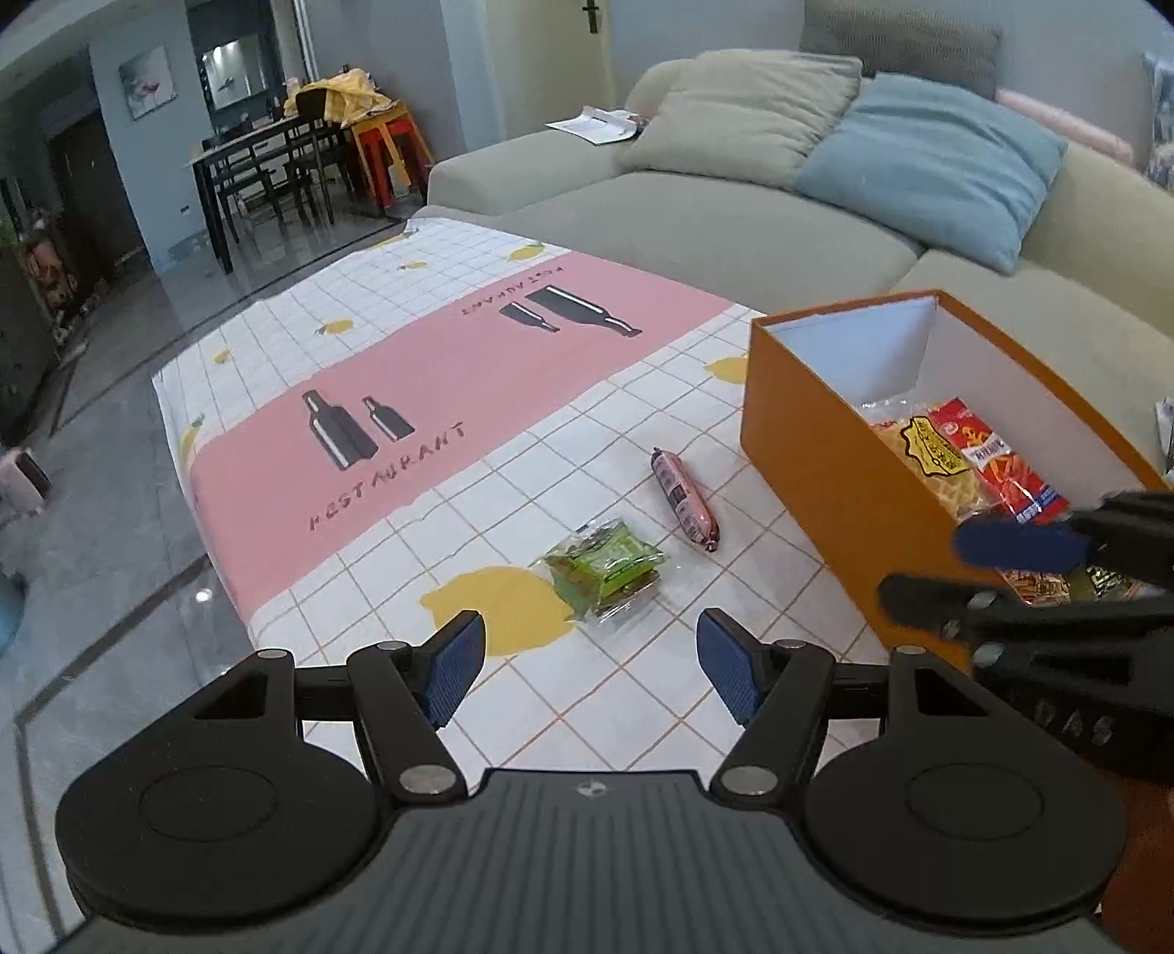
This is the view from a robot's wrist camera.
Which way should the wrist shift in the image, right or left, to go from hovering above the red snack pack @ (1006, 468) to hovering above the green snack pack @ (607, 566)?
left
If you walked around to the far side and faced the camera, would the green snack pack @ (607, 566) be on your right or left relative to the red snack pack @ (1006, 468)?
right
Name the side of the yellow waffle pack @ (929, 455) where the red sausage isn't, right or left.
right
